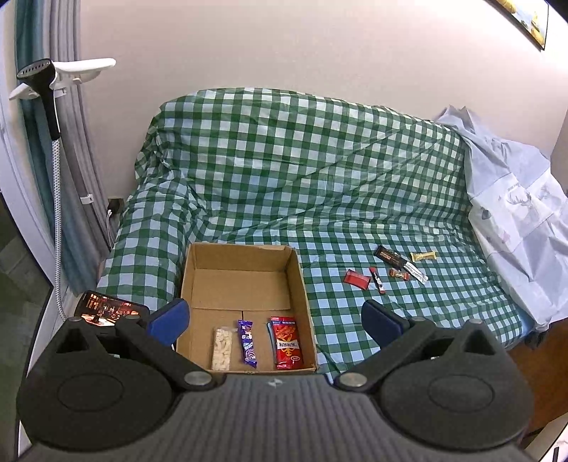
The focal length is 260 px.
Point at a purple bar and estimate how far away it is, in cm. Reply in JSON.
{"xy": [247, 342], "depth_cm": 56.4}
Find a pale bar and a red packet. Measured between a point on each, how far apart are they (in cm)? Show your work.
Pale bar: pixel (220, 348), depth ≈ 54.1 cm
Red packet: pixel (287, 343), depth ≈ 58.7 cm
Gap across the image ≈ 14.8 cm
Depth gap = 58.7 - 54.1 = 4.6 cm
Distance = sqrt(gap across the image^2 + depth gap^2) = sqrt(14.8^2 + 4.6^2) = 15.5 cm
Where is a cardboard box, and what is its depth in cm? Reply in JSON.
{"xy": [299, 284], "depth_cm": 63.7}
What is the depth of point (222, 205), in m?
0.897
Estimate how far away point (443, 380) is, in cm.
5.1
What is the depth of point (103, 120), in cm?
81.4
